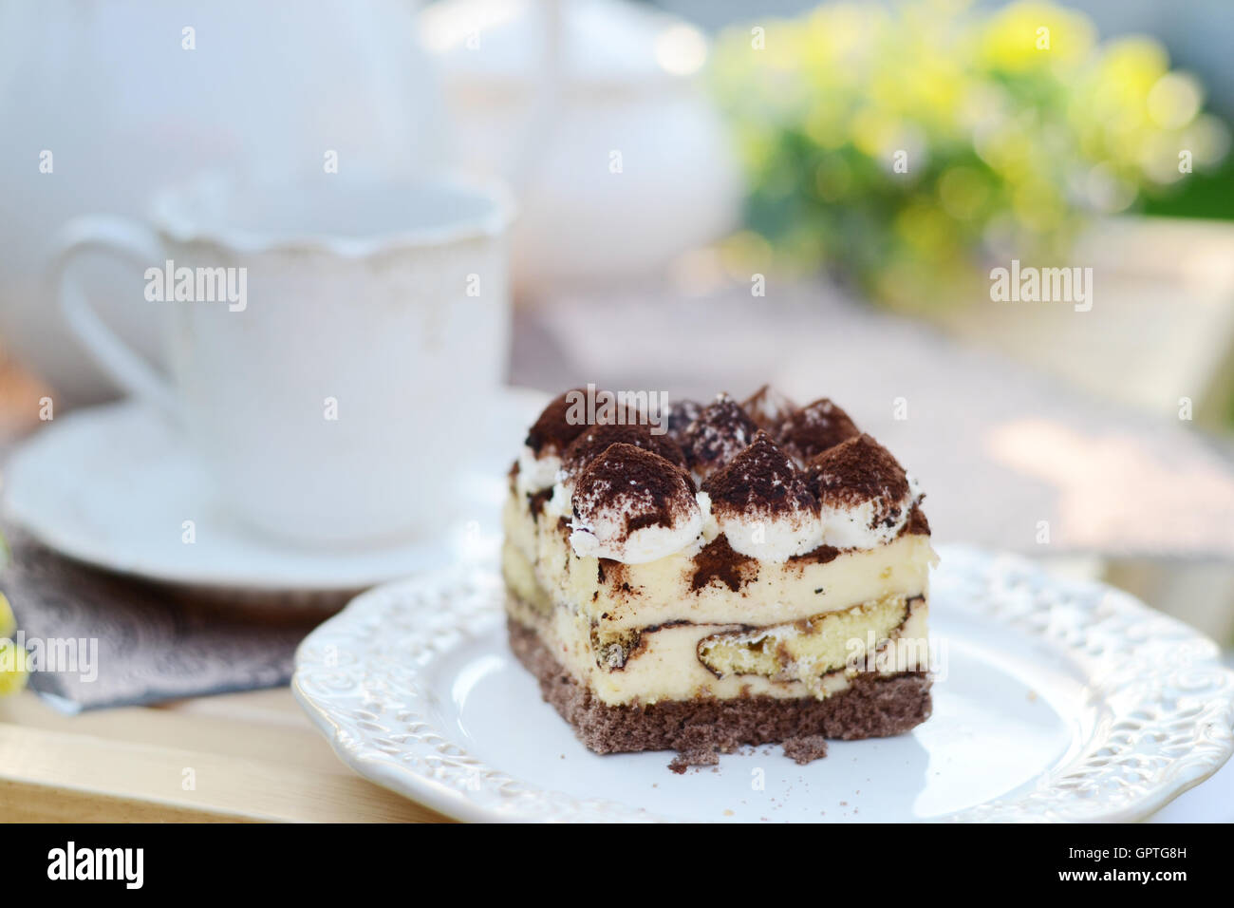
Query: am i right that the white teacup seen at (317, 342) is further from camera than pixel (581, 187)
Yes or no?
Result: No.
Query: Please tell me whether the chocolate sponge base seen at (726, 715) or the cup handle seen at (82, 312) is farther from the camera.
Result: cup handle
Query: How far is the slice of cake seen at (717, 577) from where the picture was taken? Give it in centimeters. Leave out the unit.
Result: 40.2
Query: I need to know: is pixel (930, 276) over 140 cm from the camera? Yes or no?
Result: No.
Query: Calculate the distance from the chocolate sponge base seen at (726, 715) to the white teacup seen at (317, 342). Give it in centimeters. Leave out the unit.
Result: 12.6
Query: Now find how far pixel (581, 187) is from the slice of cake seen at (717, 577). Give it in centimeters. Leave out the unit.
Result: 25.8
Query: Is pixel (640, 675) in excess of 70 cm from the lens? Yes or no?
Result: No.
